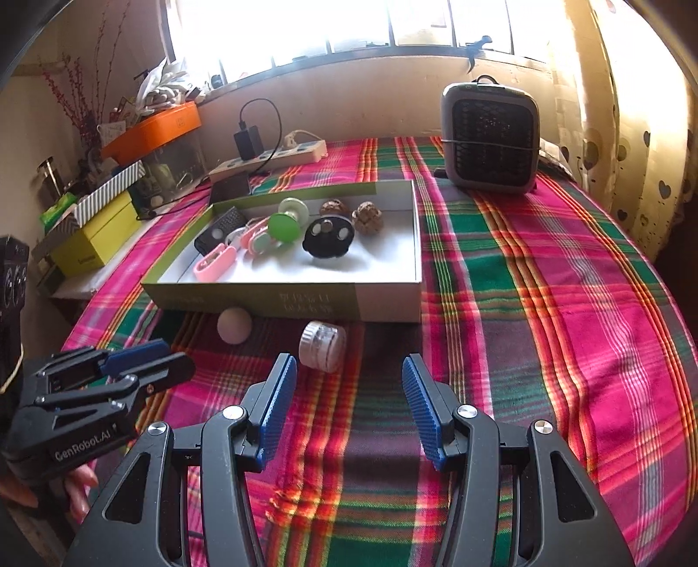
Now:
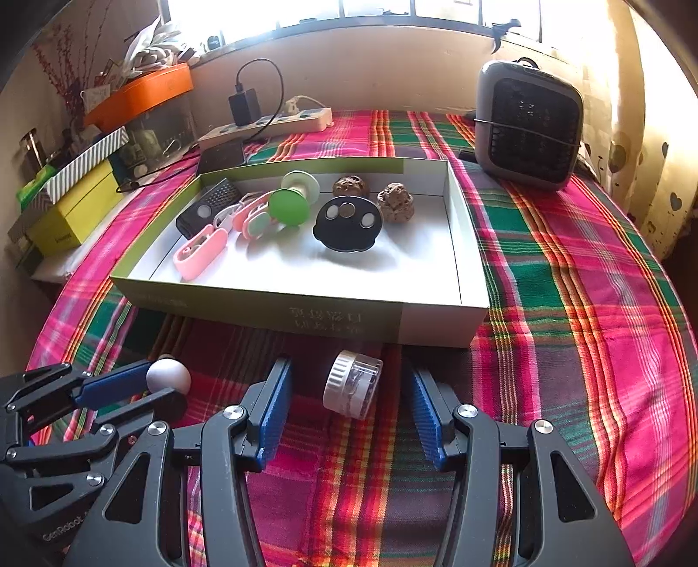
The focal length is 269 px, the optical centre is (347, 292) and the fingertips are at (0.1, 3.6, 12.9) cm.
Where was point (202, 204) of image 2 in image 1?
[215, 228]
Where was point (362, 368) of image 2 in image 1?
[326, 330]
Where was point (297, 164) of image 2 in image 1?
[293, 193]
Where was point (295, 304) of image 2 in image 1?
[282, 290]
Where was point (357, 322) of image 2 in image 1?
[326, 303]
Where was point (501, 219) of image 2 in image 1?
[463, 223]
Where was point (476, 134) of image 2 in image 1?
[444, 153]
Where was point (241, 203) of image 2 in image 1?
[247, 227]
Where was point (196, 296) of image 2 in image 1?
[211, 292]
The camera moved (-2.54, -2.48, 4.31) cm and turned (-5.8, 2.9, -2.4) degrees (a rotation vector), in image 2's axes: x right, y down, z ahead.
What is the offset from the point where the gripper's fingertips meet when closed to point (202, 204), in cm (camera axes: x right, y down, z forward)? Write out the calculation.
Same point in image 1: (215, 228)
Lens distortion: too large to triangulate
Depth ≈ 20.2 cm
Right of the camera ≈ -12.7 cm
Down from the camera ≈ -7.8 cm
From the fingertips = (right, down, depth) - fingertips = (-12.7, -7.8, 20.2) - (0.1, 3.6, 12.9) = (-12.8, -11.4, 7.3) cm
Between the fingers? no
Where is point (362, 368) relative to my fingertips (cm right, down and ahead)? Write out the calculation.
Same point in image 1: (326, 330)
Lens distortion: small
With the camera's turn undone = (326, 330) rotated by (5.8, -2.9, 2.4) degrees = (311, 301)
Shift in y = 301 - 368 = -67 px
Pixels from centre = 301 - 292 = 9 px
Depth = (focal length × move down - pixels from centre × move ahead) / shift = (269 × (-2.48) - 9 × 4.31) / (-67) = (-667.12 - 38.79) / (-67) = -705.91 / (-67) = 10.5 cm
Right of the camera = (x - centre x) × depth / focal length = (362 - 347) × 10.5 / 269 = 0.6 cm
Down from the camera = (y - centre y) × depth / focal length = (368 - 292) × 10.5 / 269 = 3.0 cm
From the fingertips = (right, down, depth) - fingertips = (0.6, 3.0, 10.5) - (0.1, 3.6, 12.9) = (0.5, -0.6, -2.4) cm
Between the fingers? maybe
